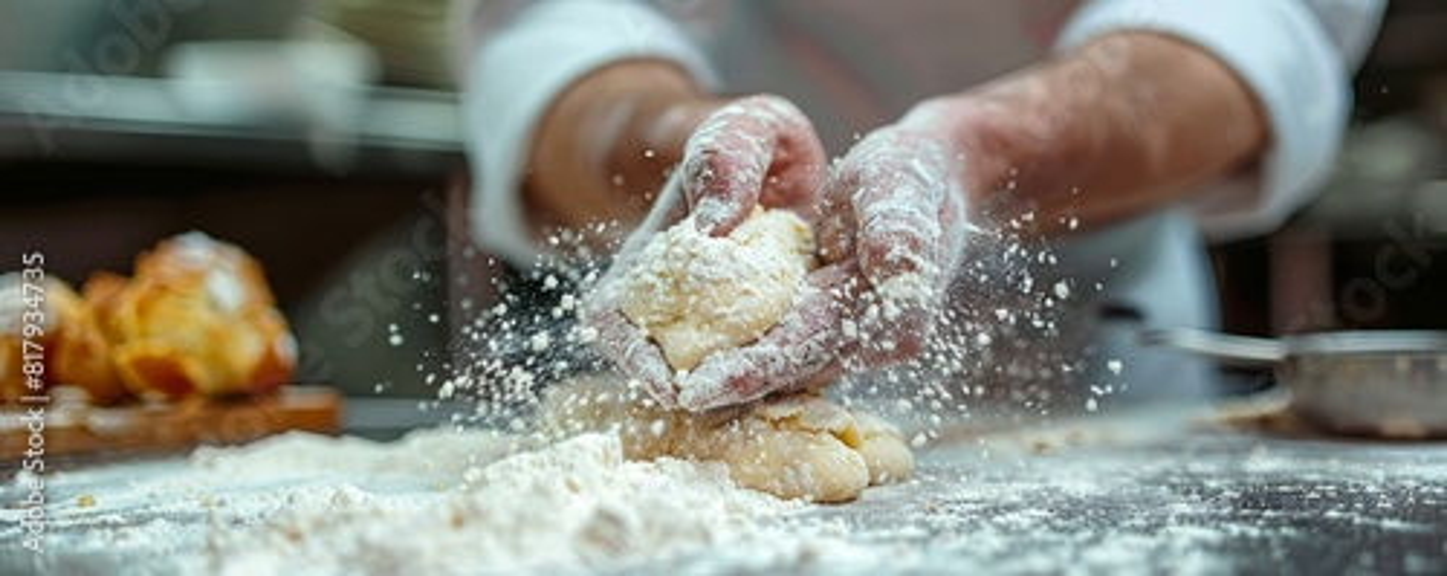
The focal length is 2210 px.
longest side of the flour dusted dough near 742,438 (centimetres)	18.0
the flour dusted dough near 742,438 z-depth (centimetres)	105.0
